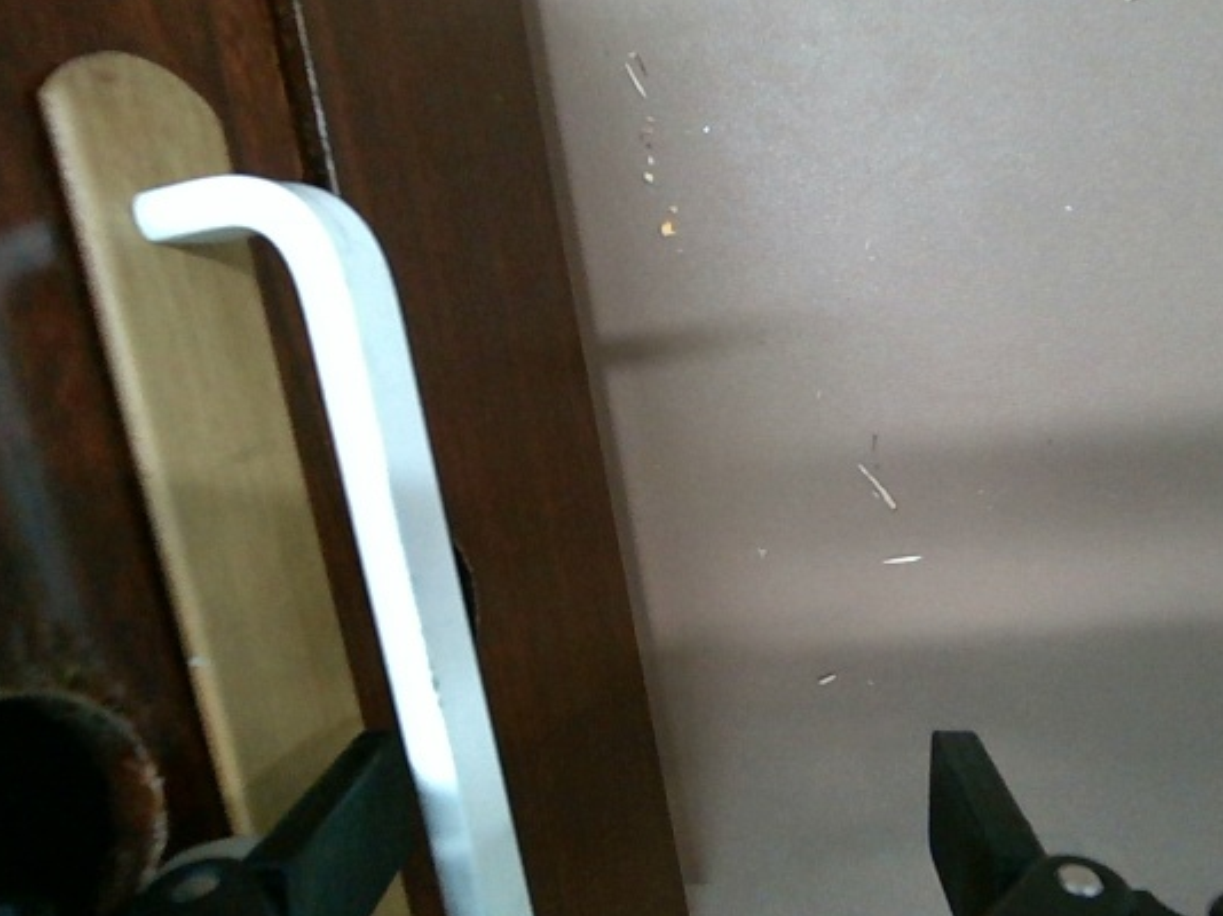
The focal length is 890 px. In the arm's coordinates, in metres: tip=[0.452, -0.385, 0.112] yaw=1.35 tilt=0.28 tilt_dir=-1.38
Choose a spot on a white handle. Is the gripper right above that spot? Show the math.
White handle: pixel (324, 241)
Going straight down, the gripper lands at: (792, 539)
Gap right in the image ≈ -0.038 m
Gap up in the image ≈ 0.094 m
Image right, in the arm's axes = (cos(yaw), sin(yaw)) = (cos(1.35), sin(1.35)) = (0.219, 0.976)
Image up, in the arm's axes = (-sin(yaw), cos(yaw)) = (-0.976, 0.219)
Move = gap right × image right + gap up × image up = -0.038 × (0.219, 0.976) + 0.094 × (-0.976, 0.219) = (-0.100, -0.017) m
New position = tip + move = (0.452, -0.385) + (-0.100, -0.017) = (0.352, -0.402) m
Length of the move = √((-0.100)² + (-0.017)²) = 0.101 m
Lined up (within 0.02 m)? 0.101 ≥ 0.02, so no
